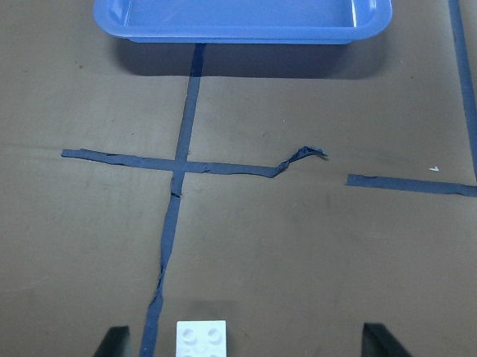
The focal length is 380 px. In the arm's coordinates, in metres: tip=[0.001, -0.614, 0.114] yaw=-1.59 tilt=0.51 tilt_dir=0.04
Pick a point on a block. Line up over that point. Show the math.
Block: at (200, 340)
Where the gripper would land: (240, 347)
Offset right in the image ~ -0.025 m
Offset up in the image ~ 0.004 m
Image right, in the arm's axes = (cos(yaw), sin(yaw)) = (cos(-1.59), sin(-1.59)) = (-0.019, -1.000)
Image up, in the arm's axes = (-sin(yaw), cos(yaw)) = (1.000, -0.019)
Move = offset right * image right + offset up * image up = -0.025 * (-0.019, -1.000) + 0.004 * (1.000, -0.019) = (0.004, 0.025) m
Goal = tip + move = (0.001, -0.614) + (0.004, 0.025) = (0.005, -0.589) m
Distance to move = sqrt(0.004**2 + 0.025**2) = 0.025 m
Lined up before the move (within 0.02 m)? 0.025 >= 0.02, so no
